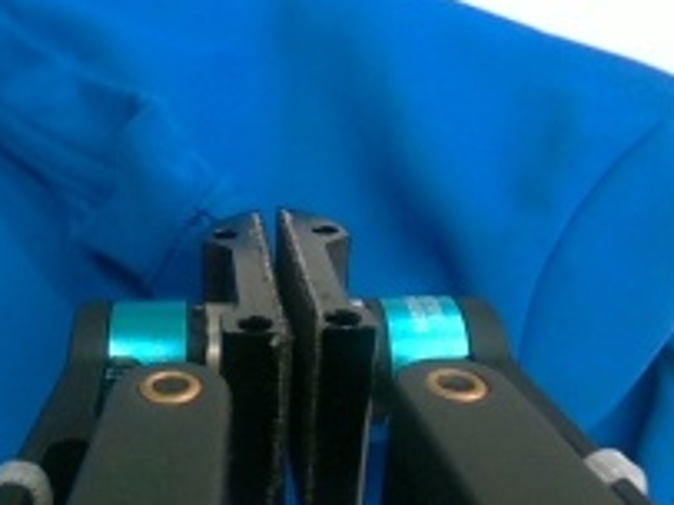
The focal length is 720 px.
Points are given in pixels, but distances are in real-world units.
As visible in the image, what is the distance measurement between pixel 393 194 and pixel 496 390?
3.89 inches

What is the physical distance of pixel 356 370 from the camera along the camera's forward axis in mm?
83

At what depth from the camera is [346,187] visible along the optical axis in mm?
169

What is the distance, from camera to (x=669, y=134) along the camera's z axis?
0.596 feet

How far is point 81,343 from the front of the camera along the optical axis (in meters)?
0.084

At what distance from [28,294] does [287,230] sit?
62 mm

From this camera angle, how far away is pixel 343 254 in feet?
0.340

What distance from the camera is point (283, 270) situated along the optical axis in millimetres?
102

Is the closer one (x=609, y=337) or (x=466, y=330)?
(x=466, y=330)

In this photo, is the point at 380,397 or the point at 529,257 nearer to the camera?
the point at 380,397

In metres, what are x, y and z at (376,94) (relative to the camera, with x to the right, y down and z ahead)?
(0.009, -0.037, 0.179)

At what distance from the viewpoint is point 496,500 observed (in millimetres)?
59

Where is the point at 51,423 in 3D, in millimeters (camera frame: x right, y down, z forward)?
(-29, 18, 71)

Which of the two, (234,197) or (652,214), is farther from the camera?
(652,214)

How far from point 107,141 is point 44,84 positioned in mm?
23

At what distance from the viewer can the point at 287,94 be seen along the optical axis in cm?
17.9

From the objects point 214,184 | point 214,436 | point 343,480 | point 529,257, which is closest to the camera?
point 214,436

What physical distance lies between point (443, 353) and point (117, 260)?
7.3 centimetres

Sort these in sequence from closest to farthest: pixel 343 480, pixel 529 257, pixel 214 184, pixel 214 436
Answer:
pixel 214 436 → pixel 343 480 → pixel 214 184 → pixel 529 257

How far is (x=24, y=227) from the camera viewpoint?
0.472 feet

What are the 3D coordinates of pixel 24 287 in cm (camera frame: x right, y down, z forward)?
(-6.2, 0.7, 13.5)

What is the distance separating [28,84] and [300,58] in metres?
0.068
